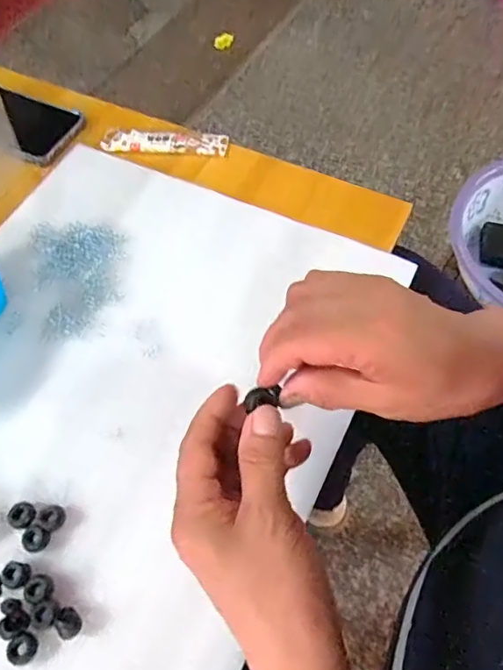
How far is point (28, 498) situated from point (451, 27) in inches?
56.69

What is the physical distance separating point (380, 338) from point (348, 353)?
1.6 cm

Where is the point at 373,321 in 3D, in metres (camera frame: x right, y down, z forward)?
(0.058, -0.006, 0.241)

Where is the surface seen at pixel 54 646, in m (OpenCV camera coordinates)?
(-0.124, 0.196, 0.325)

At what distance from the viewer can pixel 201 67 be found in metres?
1.307

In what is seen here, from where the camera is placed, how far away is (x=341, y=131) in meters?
1.177

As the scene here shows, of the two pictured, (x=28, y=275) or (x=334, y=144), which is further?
(x=334, y=144)

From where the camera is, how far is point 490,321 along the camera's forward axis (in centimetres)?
28.1

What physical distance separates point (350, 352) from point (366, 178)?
38.18 inches

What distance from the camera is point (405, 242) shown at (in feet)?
3.598

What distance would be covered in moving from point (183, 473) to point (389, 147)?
1.103m

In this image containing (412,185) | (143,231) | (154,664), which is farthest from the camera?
(412,185)

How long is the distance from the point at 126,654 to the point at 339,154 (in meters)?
1.032

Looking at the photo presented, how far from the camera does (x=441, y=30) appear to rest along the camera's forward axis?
4.202 feet

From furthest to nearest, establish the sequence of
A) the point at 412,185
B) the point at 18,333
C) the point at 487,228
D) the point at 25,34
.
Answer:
the point at 25,34
the point at 412,185
the point at 487,228
the point at 18,333

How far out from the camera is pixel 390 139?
1.156 m

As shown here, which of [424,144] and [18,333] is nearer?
[18,333]

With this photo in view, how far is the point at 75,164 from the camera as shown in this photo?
53.6cm

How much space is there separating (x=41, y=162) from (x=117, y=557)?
41.2cm

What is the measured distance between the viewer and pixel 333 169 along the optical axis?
1135 mm

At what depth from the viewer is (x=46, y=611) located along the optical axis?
1.088ft

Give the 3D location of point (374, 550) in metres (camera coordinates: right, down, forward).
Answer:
(0.194, 0.340, 0.810)
